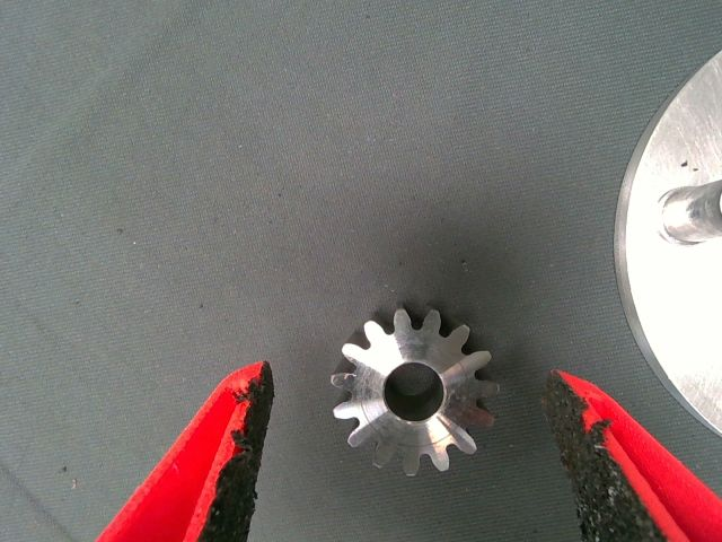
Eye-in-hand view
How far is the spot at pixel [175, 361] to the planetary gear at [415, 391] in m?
I'd say 0.075 m.

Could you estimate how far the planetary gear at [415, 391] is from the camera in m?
Close to 0.113 m.

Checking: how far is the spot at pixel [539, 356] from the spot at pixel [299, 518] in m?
Roughly 0.087 m in a straight line.

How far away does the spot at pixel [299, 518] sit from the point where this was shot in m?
The spot at pixel [299, 518] sits about 0.132 m away.

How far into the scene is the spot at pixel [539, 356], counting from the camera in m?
Maybe 0.129 m.

